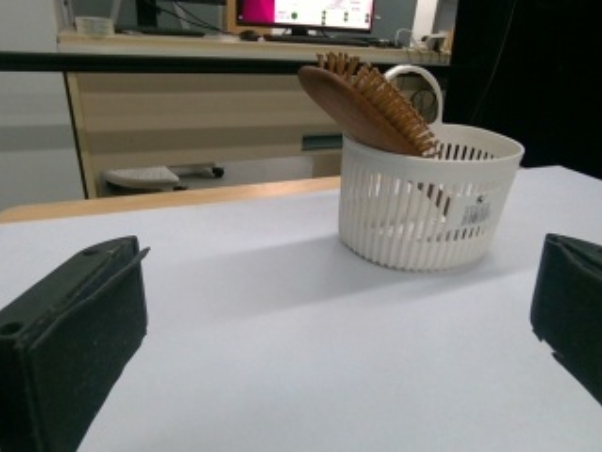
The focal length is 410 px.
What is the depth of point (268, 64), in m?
1.136
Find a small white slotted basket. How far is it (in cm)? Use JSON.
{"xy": [422, 204], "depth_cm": 31.5}
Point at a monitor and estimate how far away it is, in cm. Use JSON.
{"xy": [350, 21], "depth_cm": 179.9}
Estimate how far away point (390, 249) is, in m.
0.342
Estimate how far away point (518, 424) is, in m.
0.216
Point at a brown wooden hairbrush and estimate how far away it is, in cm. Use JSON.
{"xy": [375, 115], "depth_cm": 28.0}
